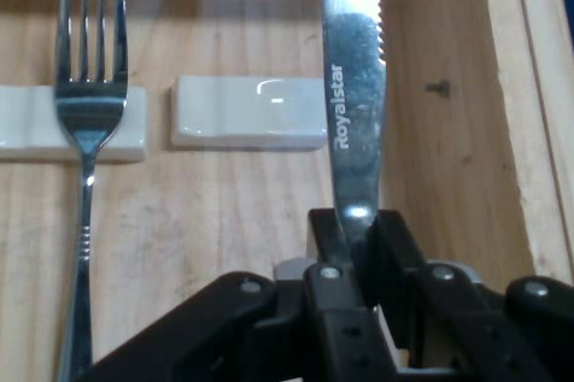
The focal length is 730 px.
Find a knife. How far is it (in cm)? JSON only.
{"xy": [353, 84], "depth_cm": 18.1}
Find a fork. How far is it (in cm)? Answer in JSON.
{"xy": [89, 144], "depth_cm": 32.8}
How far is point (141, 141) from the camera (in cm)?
33.4
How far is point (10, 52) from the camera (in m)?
0.360
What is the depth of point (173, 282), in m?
0.328
